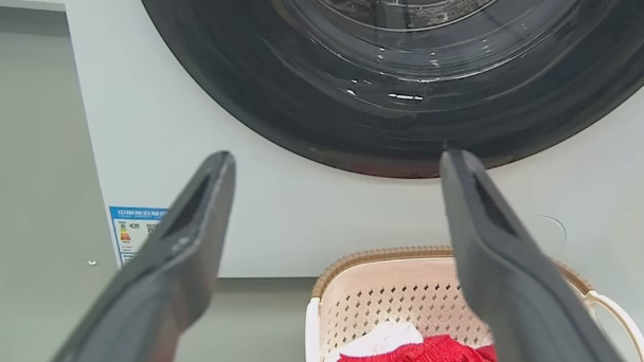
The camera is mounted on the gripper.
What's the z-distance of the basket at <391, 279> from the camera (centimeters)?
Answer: approximately 55.4 cm
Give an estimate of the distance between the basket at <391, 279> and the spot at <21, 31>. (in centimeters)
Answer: approximately 112.8 cm
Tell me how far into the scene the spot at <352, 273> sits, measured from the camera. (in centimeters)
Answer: approximately 53.1 cm
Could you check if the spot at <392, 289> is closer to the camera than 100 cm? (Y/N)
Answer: Y
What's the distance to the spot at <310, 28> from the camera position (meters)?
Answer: approximately 0.459 m
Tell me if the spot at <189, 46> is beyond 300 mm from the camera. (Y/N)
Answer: Y
